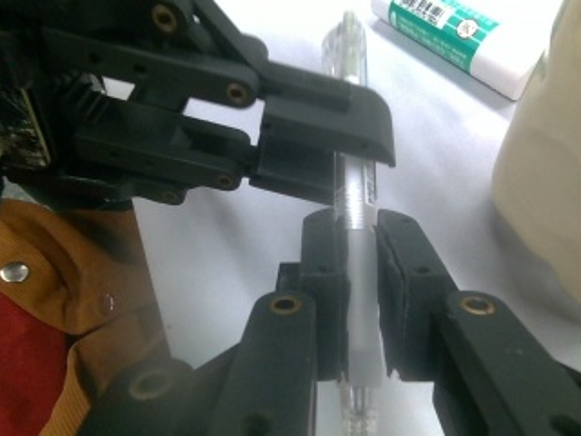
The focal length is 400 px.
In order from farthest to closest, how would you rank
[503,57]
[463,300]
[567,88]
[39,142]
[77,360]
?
[77,360], [503,57], [39,142], [567,88], [463,300]

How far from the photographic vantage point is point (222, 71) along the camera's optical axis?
98 millimetres

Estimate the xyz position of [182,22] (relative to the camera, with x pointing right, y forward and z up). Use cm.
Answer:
(-2.4, 8.9, 4.3)

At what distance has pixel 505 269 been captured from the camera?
0.154m

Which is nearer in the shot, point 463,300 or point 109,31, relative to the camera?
point 463,300

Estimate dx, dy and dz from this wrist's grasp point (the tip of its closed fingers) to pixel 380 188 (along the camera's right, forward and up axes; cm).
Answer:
(2.5, 7.1, 2.3)

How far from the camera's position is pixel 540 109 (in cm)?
10.4

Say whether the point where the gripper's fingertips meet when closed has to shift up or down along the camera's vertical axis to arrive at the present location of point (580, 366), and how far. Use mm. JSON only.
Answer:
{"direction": "down", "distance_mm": 45}

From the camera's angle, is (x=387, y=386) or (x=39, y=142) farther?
(x=387, y=386)

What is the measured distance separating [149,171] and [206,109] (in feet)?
0.366

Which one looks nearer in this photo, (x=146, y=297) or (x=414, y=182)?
(x=414, y=182)

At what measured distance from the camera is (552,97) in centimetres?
9.7

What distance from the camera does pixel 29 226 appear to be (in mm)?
302

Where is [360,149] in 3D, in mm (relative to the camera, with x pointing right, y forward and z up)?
(17, 94, 16)

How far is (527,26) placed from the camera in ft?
0.665

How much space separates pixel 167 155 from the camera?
124 mm

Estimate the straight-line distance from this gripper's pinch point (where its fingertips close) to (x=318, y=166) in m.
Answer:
0.030

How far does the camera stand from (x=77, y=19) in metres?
0.092

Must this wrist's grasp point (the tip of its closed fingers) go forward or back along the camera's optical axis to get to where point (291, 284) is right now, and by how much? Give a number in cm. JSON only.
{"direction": "back", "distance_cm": 2.5}

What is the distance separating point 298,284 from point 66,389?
207mm

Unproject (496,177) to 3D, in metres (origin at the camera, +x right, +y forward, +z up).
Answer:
(0.079, 0.145, 0.016)

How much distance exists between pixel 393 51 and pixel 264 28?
84 millimetres

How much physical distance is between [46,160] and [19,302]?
186 mm

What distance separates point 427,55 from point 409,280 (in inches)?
6.96

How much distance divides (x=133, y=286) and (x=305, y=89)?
210mm

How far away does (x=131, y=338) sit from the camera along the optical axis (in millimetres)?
260

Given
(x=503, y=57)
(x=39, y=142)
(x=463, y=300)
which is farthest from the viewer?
(x=503, y=57)
